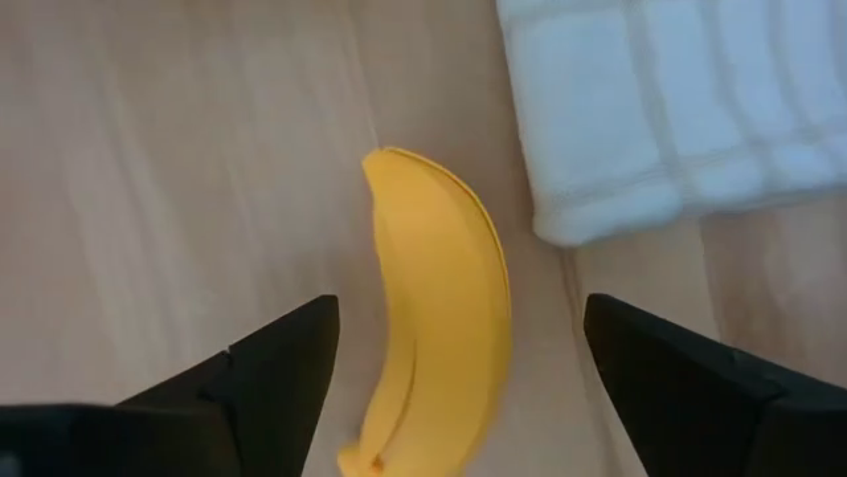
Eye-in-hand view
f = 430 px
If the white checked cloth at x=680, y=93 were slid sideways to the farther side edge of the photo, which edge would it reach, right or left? left
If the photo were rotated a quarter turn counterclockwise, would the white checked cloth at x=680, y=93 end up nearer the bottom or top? top
